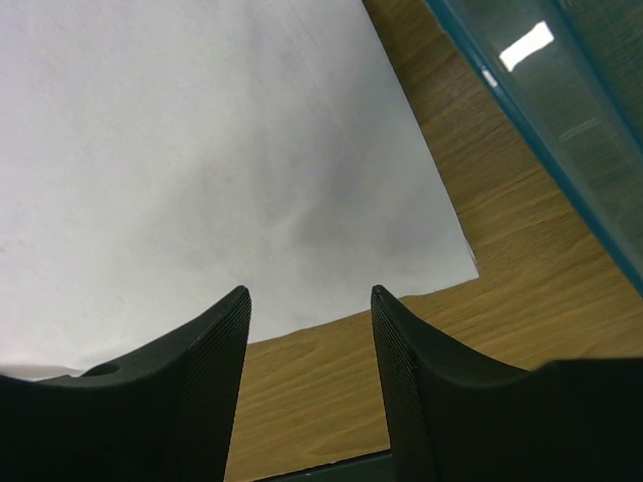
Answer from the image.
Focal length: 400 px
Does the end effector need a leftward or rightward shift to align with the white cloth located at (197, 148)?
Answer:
left
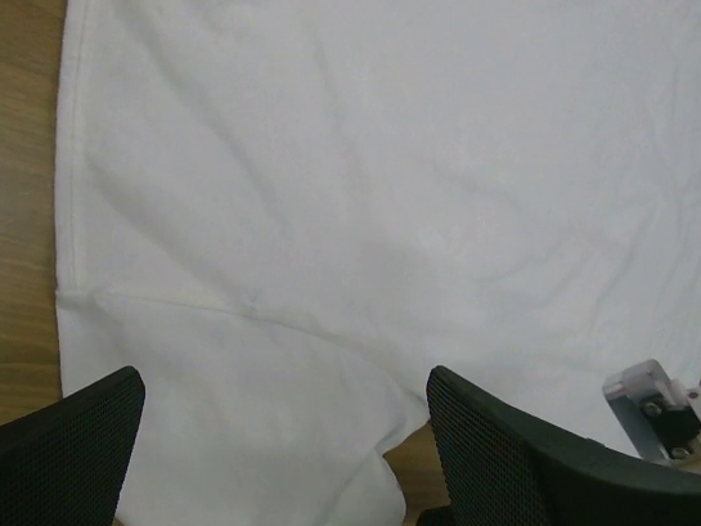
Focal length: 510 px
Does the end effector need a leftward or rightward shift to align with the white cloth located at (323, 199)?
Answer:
right
